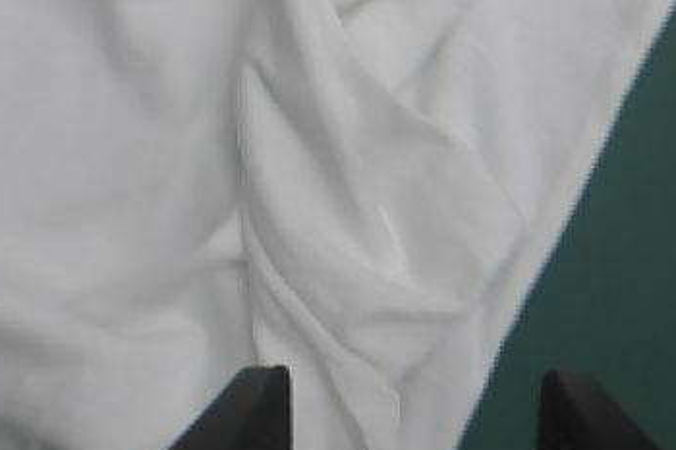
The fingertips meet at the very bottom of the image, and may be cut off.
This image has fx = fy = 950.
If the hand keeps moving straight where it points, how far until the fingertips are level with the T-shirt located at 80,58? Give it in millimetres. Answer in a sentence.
The axial distance from the jaws to the T-shirt located at 80,58 is 188 millimetres.

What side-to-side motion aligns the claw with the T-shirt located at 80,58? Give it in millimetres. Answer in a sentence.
The off-center distance of the T-shirt located at 80,58 from the gripper centerline is 102 millimetres to the left.

